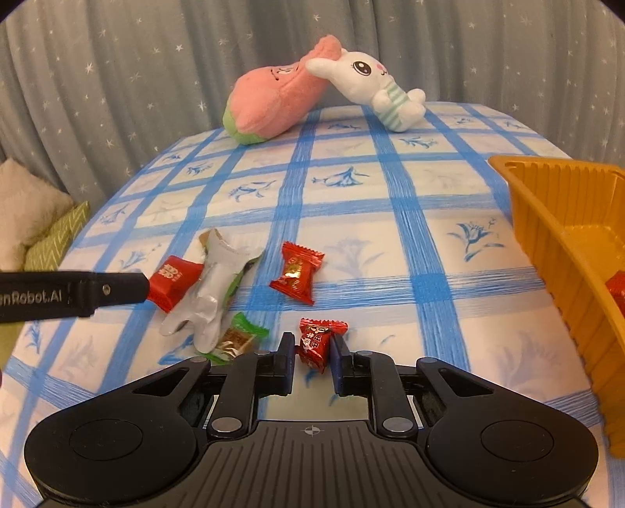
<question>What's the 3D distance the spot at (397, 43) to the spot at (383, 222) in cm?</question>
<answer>53.9 cm</answer>
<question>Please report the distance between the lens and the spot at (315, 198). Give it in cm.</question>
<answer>29.8 cm</answer>
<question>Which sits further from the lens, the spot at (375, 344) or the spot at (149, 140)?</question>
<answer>The spot at (149, 140)</answer>
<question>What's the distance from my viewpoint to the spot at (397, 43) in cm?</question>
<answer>49.0 cm</answer>
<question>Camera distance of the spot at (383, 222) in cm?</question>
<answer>25.4 cm</answer>
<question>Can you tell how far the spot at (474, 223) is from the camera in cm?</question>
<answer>23.6 cm</answer>
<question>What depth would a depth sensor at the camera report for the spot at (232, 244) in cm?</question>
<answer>26.8 cm</answer>
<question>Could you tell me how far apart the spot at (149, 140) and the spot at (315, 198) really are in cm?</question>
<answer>68.7 cm</answer>
